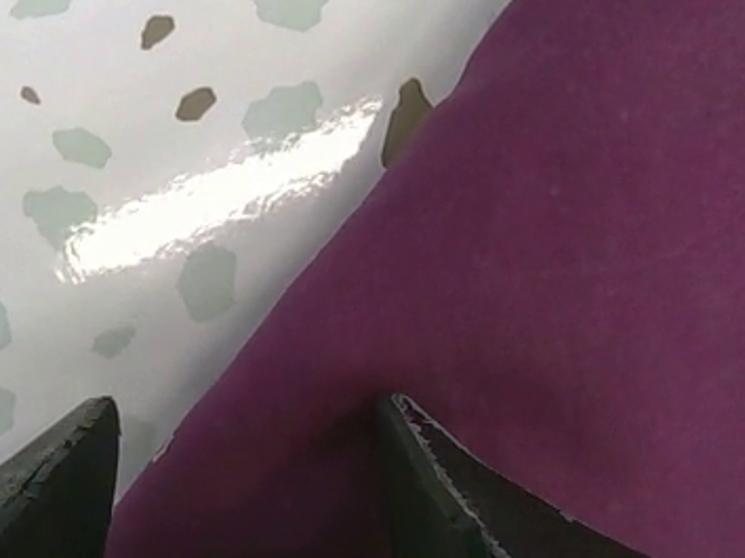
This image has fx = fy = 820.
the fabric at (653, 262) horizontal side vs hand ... right
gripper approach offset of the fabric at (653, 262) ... 3.0 centimeters
